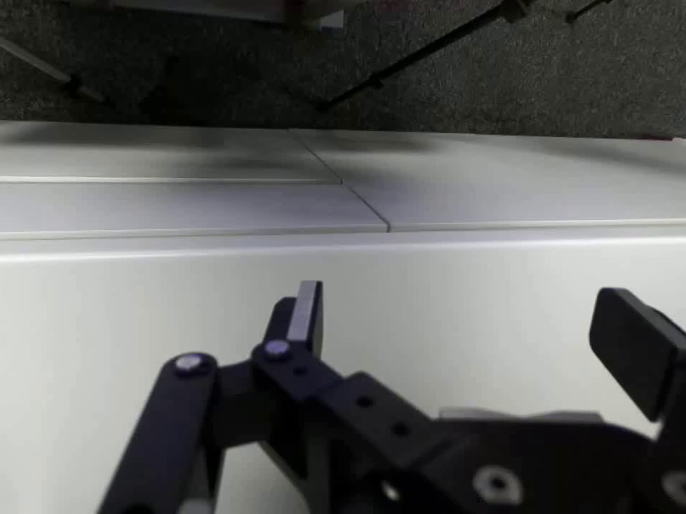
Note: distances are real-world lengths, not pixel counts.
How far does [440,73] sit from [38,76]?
905mm

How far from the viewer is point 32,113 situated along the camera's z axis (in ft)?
3.462

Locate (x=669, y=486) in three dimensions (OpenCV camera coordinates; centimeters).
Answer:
(4.7, 3.3, 7.1)

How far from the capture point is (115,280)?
33.2 centimetres

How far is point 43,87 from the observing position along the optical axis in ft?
3.427

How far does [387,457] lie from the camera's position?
0.080 metres

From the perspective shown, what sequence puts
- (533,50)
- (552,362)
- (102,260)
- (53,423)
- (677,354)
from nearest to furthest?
(677,354) → (102,260) → (53,423) → (552,362) → (533,50)

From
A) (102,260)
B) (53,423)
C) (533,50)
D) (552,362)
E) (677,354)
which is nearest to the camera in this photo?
(677,354)

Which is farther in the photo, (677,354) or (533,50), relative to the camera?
(533,50)

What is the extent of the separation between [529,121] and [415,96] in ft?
1.085

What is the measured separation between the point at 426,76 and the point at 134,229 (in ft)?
3.280

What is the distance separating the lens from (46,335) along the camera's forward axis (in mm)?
334

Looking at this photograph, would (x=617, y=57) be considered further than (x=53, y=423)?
Yes

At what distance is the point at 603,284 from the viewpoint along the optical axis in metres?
0.435

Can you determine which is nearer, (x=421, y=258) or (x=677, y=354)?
(x=677, y=354)

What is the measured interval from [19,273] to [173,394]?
27.6 centimetres

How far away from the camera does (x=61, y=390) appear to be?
13.78 inches

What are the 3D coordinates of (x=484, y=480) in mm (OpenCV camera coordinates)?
(21, 33, 72)

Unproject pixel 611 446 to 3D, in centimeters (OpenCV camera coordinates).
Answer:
(4.7, 3.3, 8.6)

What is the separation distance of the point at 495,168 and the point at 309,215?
40.4 cm

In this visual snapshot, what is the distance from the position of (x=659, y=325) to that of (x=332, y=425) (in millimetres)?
96

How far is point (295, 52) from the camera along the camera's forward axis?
113.3cm

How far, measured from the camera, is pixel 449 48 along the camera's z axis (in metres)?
1.187
